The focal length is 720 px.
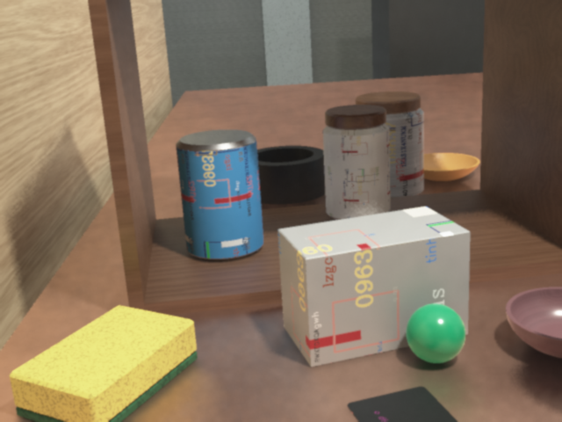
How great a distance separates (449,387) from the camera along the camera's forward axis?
0.464 meters

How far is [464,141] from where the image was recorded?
3.665 feet

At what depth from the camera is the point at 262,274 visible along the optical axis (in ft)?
2.063

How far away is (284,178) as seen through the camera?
2.797ft

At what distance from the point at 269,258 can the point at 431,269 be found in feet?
0.655

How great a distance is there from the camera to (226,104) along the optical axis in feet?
5.259

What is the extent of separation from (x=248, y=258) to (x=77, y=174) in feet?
1.186

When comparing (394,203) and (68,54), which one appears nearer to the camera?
(394,203)

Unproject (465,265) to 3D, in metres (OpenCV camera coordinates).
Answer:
(0.131, 0.039, 0.511)

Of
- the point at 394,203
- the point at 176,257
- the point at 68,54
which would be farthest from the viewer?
the point at 68,54

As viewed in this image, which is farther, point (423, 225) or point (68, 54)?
point (68, 54)

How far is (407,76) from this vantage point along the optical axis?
213.8 cm

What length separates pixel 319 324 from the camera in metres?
0.490

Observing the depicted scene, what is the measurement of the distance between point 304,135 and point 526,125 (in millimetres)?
571

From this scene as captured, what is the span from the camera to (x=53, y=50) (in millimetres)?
858

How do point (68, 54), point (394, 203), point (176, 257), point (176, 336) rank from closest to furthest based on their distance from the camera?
point (176, 336) → point (176, 257) → point (394, 203) → point (68, 54)

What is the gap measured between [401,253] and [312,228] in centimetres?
7.2

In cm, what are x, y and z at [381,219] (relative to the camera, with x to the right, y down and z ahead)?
(7.5, 0.6, 53.9)

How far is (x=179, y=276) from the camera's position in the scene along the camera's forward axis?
0.636 meters

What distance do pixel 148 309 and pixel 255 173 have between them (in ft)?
0.525

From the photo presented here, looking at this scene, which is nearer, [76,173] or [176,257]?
[176,257]

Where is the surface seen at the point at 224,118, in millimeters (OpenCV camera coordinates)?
(-113, -185, 1437)

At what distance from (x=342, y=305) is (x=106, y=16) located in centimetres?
26.5
